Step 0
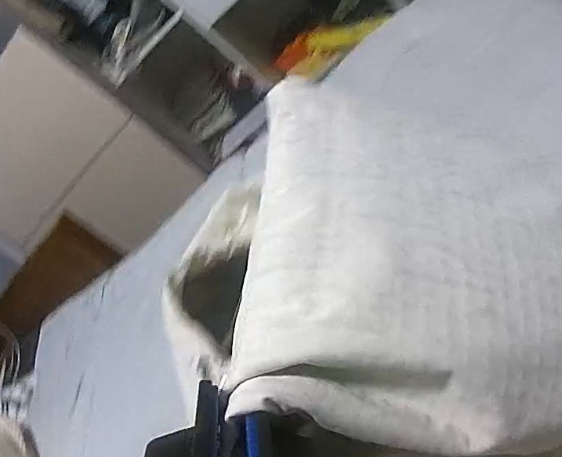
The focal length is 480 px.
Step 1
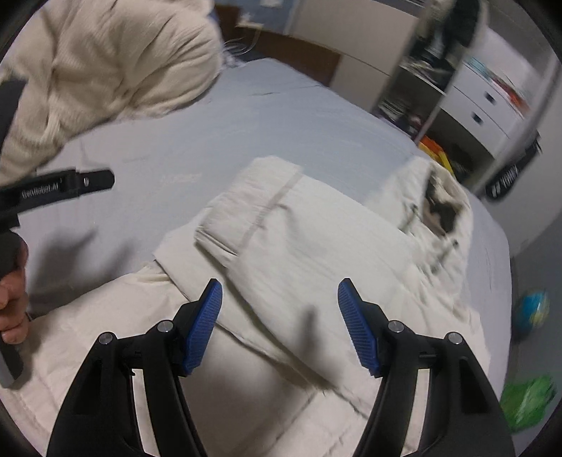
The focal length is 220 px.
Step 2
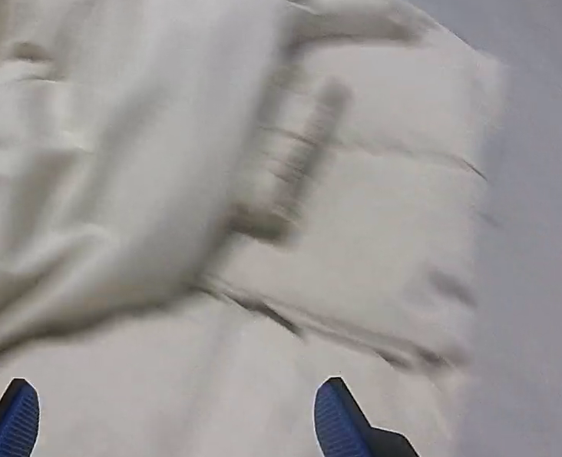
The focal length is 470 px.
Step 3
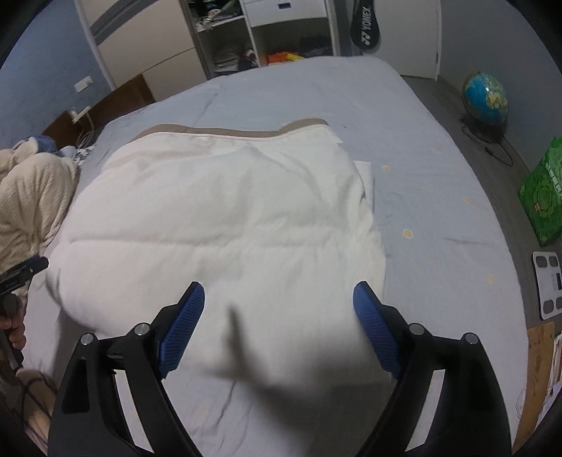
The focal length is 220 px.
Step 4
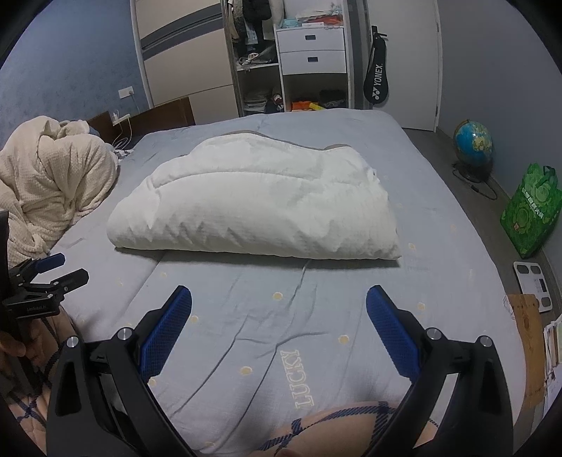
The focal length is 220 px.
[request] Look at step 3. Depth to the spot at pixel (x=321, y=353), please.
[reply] ~0.12 m
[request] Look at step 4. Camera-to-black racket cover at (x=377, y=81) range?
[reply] ~1.50 m
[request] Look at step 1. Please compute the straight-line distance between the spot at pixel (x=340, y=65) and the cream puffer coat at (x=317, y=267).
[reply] ~1.60 m
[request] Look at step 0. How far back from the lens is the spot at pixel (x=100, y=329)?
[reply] ~1.07 m
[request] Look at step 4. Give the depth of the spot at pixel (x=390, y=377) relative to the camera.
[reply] ~0.17 m
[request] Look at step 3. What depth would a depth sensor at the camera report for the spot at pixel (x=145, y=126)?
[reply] ~0.66 m
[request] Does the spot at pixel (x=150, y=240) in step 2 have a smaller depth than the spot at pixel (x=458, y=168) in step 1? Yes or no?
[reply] yes
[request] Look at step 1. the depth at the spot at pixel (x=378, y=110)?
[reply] ~1.45 m
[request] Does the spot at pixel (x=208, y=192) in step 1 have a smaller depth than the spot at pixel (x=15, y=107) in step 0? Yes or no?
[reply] yes
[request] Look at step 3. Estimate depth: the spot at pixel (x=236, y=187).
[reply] ~0.17 m
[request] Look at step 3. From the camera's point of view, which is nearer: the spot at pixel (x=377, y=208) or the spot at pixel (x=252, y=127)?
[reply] the spot at pixel (x=377, y=208)
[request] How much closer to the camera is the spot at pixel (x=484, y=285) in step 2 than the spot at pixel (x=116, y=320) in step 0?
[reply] 0.74 m
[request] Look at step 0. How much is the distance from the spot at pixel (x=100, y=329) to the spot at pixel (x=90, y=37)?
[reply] ~1.08 m
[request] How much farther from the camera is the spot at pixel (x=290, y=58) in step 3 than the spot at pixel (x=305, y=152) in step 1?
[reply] 0.68 m
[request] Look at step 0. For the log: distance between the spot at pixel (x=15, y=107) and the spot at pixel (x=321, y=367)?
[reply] ~1.77 m
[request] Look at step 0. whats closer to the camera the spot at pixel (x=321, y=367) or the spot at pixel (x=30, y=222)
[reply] the spot at pixel (x=321, y=367)
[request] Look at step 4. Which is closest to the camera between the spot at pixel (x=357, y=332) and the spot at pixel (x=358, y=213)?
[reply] the spot at pixel (x=357, y=332)
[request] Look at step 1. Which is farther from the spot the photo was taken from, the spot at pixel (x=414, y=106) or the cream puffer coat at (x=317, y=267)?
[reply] the spot at pixel (x=414, y=106)
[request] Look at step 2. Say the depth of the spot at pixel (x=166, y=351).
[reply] ~0.21 m
